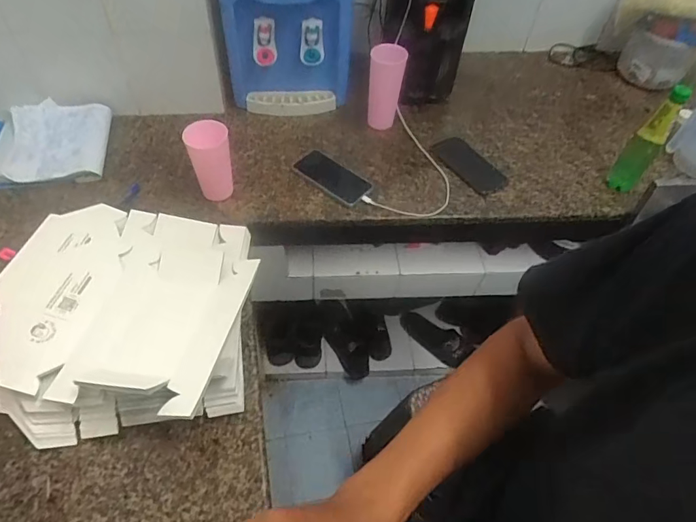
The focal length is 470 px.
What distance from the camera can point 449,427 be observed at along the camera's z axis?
410 millimetres

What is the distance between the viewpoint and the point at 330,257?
104.6 centimetres

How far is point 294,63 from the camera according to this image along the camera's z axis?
45.09 inches

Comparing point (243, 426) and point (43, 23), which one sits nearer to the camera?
point (243, 426)

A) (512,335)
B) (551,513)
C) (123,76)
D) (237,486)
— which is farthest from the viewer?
(123,76)

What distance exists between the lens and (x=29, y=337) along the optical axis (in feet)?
2.140

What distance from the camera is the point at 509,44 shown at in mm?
1203

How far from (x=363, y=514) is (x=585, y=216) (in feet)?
2.617

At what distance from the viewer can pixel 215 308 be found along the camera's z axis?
727mm

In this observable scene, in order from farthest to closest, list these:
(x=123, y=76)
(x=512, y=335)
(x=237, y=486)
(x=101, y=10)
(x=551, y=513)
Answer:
(x=123, y=76) > (x=101, y=10) > (x=237, y=486) > (x=512, y=335) > (x=551, y=513)

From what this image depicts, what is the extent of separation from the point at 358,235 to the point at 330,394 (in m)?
0.790

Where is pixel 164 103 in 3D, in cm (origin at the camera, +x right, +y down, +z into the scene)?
(-45.9, -39.4, 114.8)

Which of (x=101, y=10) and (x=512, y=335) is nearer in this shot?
(x=512, y=335)

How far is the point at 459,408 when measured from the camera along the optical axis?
1.372 ft

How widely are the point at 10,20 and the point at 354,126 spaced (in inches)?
30.02

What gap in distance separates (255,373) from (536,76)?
1.002 metres

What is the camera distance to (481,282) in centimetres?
112.8

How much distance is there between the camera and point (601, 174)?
100.1 cm

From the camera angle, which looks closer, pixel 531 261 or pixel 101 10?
pixel 101 10

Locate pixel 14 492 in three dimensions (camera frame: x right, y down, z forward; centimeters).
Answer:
(-43.9, 30.5, 59.3)

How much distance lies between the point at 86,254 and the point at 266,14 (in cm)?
60.0

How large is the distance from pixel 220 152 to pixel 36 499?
1.964 feet

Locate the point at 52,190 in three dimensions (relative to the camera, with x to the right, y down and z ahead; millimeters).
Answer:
(-600, -142, 919)
